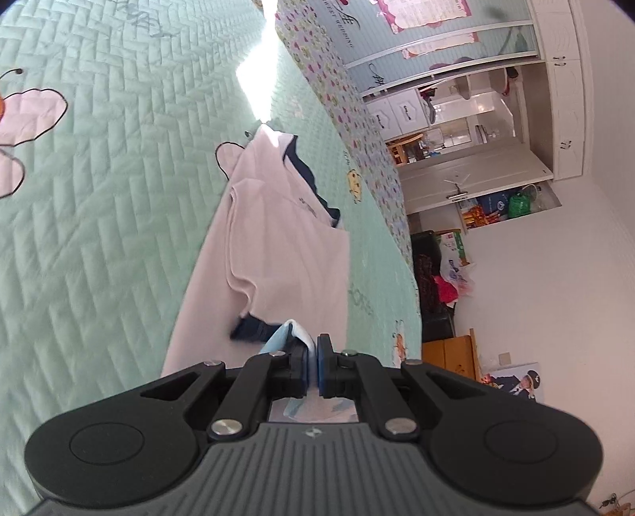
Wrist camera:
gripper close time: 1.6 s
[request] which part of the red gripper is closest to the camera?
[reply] The gripper isn't red, it's black and dark grey.
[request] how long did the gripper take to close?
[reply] The gripper took 1.6 s to close.
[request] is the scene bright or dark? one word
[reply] Bright
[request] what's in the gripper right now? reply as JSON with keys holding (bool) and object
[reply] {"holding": true, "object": "light blue and white fabric"}
[request] Tell me the distance between the mint-green quilted bedspread near 99,198 and the wooden cabinet near 453,353.
[reply] I'd say 148.4 centimeters.
[request] Guess how far the wooden cabinet near 453,353 is from the lens.
[reply] About 128.8 centimeters from the camera.
